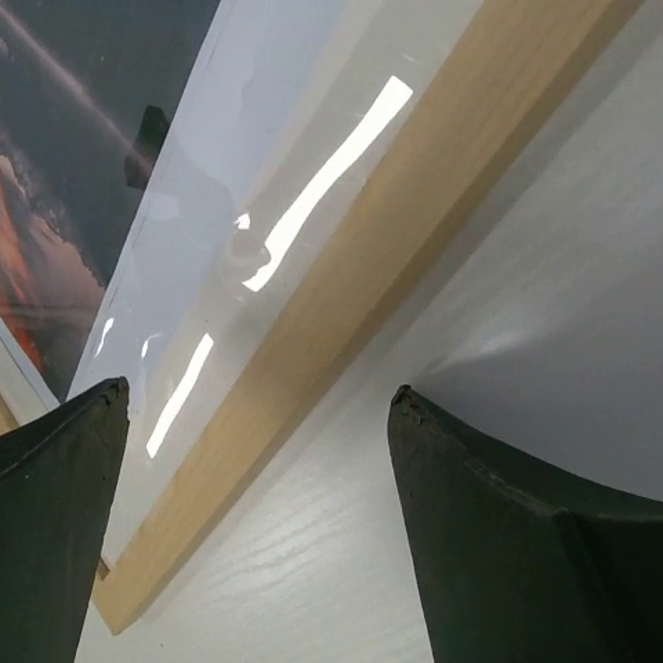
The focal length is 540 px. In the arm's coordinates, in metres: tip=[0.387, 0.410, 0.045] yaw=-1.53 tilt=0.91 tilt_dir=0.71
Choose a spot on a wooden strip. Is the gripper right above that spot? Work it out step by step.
Wooden strip: at (522, 51)
Where the gripper would land: (289, 383)
Gap right in the image ~ 0.059 m
Gap up in the image ~ 0.081 m
Image right, in the arm's axes = (cos(yaw), sin(yaw)) = (cos(-1.53), sin(-1.53)) = (0.041, -0.999)
Image up, in the arm's axes = (-sin(yaw), cos(yaw)) = (0.999, 0.041)
Move = gap right * image right + gap up * image up = 0.059 * (0.041, -0.999) + 0.081 * (0.999, 0.041) = (0.083, -0.056) m
New position = tip + move = (0.387, 0.410) + (0.083, -0.056) = (0.470, 0.354) m
Length of the move = sqrt(0.083**2 + (-0.056)**2) = 0.100 m
Lined up (within 0.02 m)? 0.100 >= 0.02, so no
